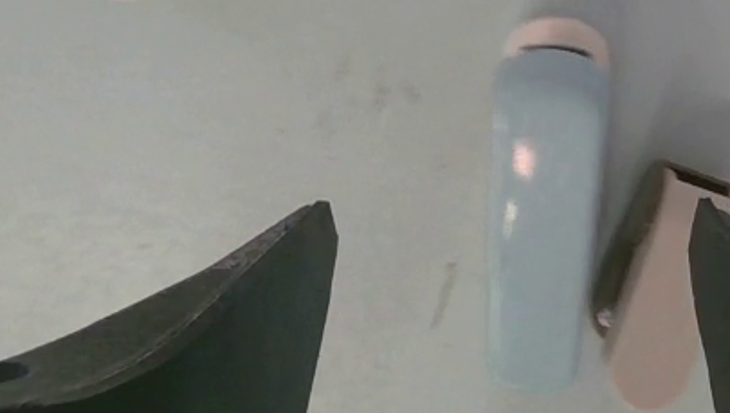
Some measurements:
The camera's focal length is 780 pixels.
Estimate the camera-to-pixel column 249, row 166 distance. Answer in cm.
26.3 cm.
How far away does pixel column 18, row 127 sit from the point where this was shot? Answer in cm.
27.9 cm.
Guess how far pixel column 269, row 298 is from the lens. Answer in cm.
11.6 cm.
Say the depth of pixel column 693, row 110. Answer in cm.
21.7 cm.
